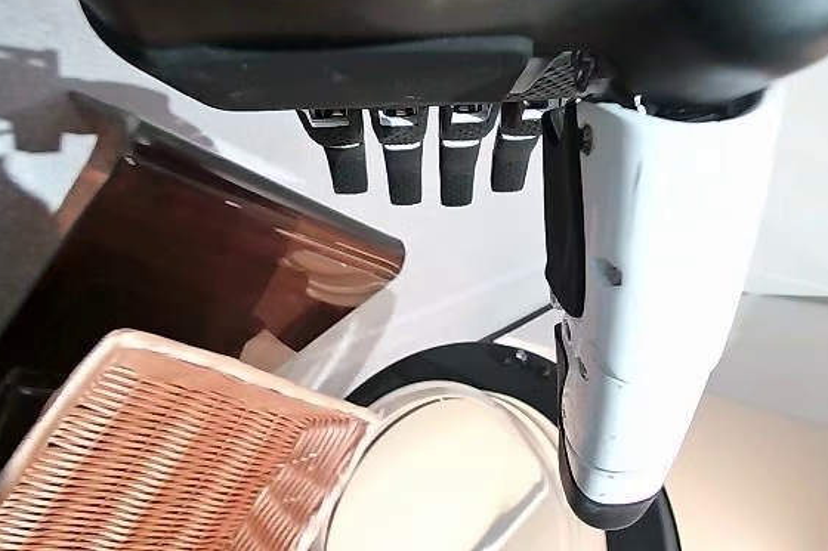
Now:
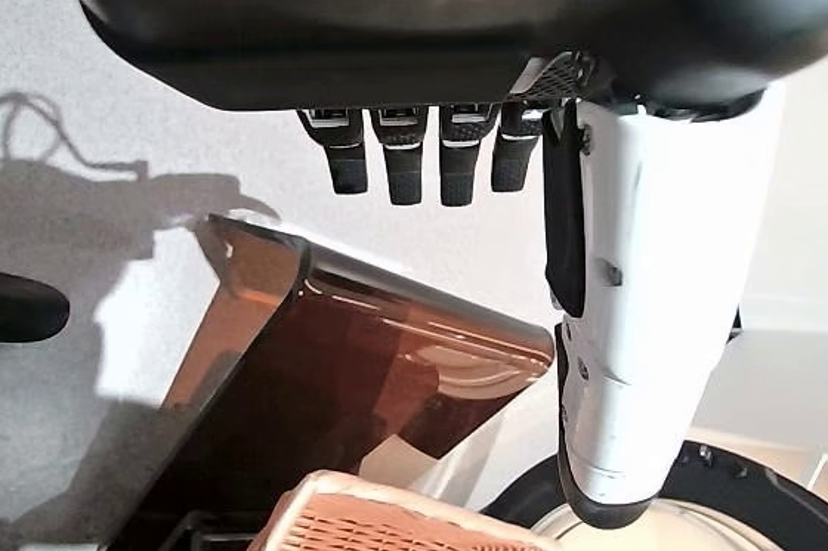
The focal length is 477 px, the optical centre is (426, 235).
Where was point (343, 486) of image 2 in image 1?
[149, 344]
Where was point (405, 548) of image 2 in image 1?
[238, 415]
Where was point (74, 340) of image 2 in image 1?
out of view
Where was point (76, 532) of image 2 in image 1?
out of view
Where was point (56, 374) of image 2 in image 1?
out of view
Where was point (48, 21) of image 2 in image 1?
out of view
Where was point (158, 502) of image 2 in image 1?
out of view
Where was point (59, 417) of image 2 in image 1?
out of view
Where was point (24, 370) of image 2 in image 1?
out of view
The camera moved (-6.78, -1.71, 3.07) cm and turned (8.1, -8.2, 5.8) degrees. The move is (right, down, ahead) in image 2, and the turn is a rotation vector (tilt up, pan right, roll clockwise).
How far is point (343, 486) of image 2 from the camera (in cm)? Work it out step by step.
Same point in image 1: (149, 344)
Lens distortion: small
With the camera's turn undone = (149, 344) rotated by (-8.1, 8.2, -5.8) degrees = (239, 432)
Shift in x = 239 - 343 = -104 px
Pixels from centre = 239 - 426 = -187 px
Depth = (focal length * move right - pixels from centre * move ahead) / shift = (477 * (-6.78) - (-187) * 3.07) / (-104) = (-3234.06 - (-574.09)) / (-104) = -2659.97 / (-104) = 25.6 cm
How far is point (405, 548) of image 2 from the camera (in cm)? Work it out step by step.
Same point in image 1: (238, 415)
Lens distortion: small
With the camera's turn undone = (238, 415) rotated by (-8.1, 8.2, -5.8) degrees = (326, 503)
Shift in x = 326 - 405 = -79 px
Pixels from centre = 326 - 426 = -100 px
Depth = (focal length * move right - pixels from centre * move ahead) / shift = (477 * (-6.78) - (-100) * 3.07) / (-79) = (-3234.06 - (-307)) / (-79) = -2927.06 / (-79) = 37.1 cm
